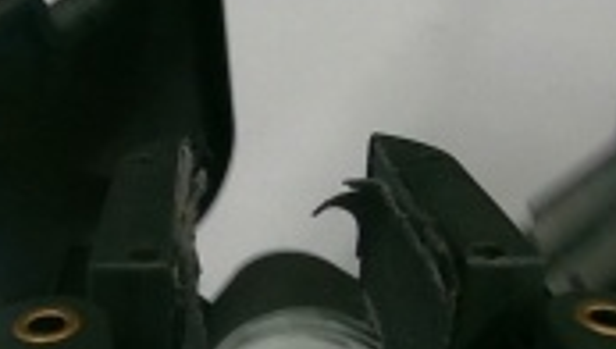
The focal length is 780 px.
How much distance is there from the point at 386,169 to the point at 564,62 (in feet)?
1.070

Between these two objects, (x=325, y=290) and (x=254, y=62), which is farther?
(x=254, y=62)

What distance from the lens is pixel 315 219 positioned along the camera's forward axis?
303 millimetres

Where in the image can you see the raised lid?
(65, 108)

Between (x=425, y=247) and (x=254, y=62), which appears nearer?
(x=425, y=247)

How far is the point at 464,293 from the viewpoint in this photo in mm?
79

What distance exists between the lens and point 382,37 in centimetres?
38.5

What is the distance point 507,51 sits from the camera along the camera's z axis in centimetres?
39.9

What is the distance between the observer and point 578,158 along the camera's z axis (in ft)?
1.175

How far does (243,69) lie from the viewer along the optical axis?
34.8 centimetres

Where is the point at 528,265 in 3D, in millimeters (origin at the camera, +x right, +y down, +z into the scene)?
(22, 9, 80)

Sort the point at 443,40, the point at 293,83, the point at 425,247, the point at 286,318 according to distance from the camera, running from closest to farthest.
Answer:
the point at 425,247, the point at 286,318, the point at 293,83, the point at 443,40

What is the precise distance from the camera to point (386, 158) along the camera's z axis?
10.4cm

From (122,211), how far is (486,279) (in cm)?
4.0

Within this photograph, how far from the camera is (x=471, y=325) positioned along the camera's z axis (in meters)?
0.080

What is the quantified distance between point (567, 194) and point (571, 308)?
0.102 metres

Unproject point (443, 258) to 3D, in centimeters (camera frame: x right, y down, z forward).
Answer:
(1.4, 0.9, 8.4)

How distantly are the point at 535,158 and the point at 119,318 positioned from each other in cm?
30.1
